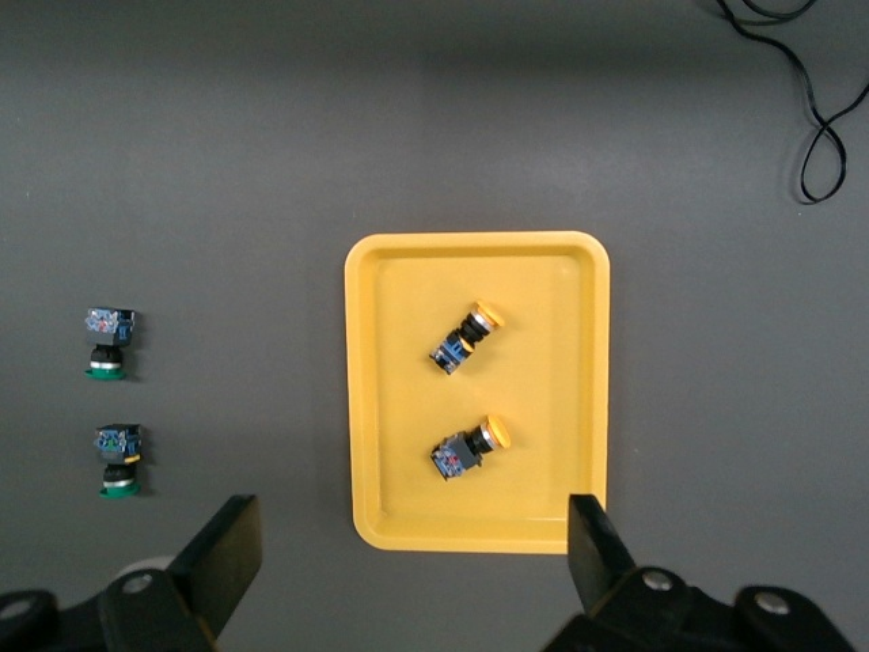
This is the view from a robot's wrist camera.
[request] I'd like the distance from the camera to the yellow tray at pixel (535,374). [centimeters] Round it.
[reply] 56 cm
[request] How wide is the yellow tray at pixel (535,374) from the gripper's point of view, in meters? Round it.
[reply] 0.26 m
